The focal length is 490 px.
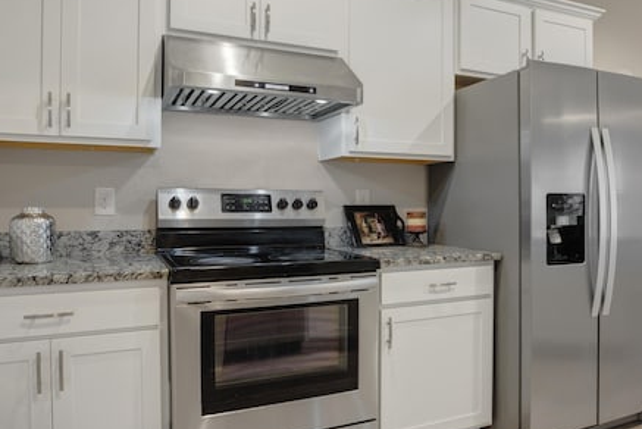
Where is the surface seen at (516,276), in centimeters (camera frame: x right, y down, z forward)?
(91, 29, 231)

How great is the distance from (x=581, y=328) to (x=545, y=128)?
958 millimetres

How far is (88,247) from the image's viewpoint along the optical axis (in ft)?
7.06

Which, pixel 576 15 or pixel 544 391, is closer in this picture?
pixel 544 391

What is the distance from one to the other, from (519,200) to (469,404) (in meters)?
0.99

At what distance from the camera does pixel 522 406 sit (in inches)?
89.9

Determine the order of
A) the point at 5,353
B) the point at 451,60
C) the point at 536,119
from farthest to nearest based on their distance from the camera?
the point at 451,60
the point at 536,119
the point at 5,353

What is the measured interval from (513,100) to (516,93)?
0.12 feet

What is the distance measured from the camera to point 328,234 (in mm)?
2681

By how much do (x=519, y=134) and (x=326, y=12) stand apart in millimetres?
1056

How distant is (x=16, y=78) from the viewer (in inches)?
71.1

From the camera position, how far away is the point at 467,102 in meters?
2.60

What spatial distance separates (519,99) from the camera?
2280 millimetres

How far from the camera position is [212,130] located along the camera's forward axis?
2.42 m

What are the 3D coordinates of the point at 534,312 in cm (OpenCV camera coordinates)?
(96, 44, 224)

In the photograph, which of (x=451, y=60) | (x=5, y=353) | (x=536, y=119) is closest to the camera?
(x=5, y=353)

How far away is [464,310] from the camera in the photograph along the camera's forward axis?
2.33 m

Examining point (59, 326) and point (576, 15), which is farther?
point (576, 15)

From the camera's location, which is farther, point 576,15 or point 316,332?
point 576,15

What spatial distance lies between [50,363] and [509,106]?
7.11 feet

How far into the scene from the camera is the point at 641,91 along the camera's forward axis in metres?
2.54

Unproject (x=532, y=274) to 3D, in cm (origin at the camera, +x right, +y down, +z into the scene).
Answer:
(95, 27, 224)

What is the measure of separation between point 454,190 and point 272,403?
5.01 feet
